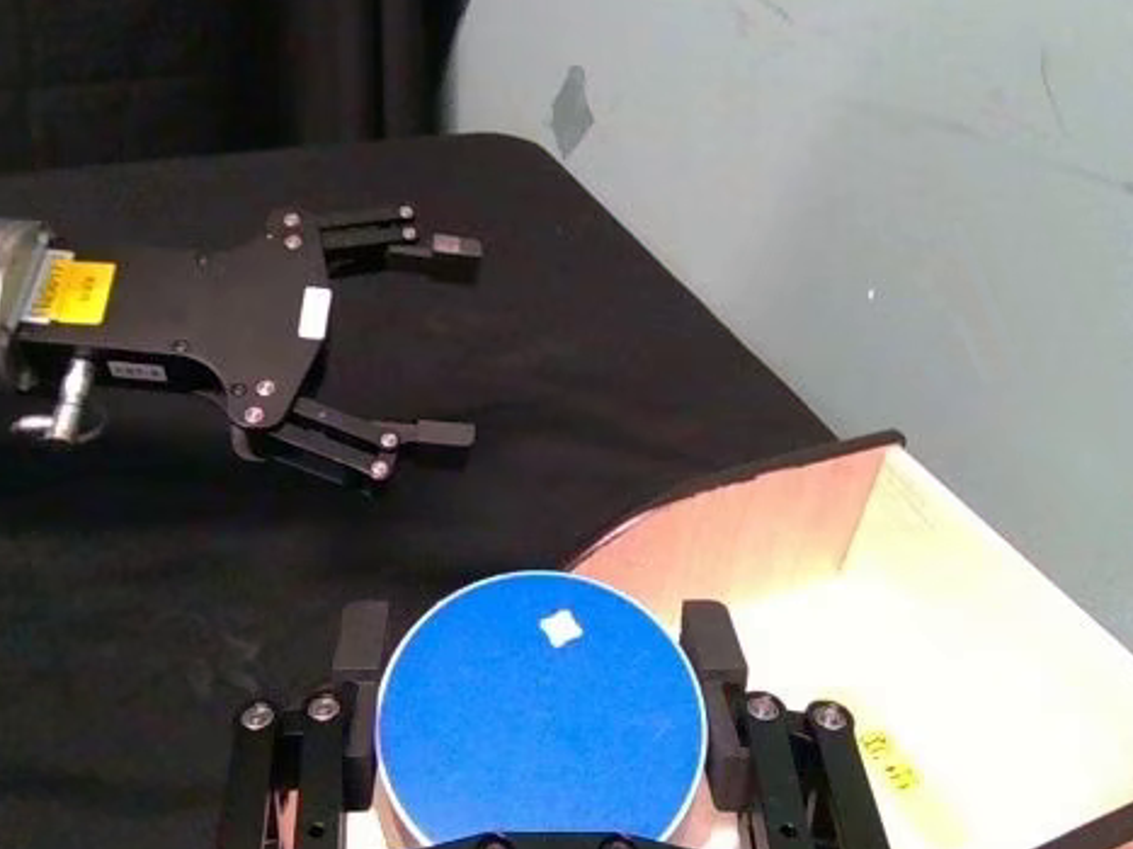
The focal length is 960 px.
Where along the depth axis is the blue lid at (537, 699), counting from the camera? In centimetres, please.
Its depth is about 13.9 centimetres.
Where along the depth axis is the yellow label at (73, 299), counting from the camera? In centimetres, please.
Its depth is about 30.8 centimetres.
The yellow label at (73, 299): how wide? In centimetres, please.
2.1 centimetres, roughly.
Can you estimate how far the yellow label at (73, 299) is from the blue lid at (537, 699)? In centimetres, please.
Roughly 22.9 centimetres in a straight line.
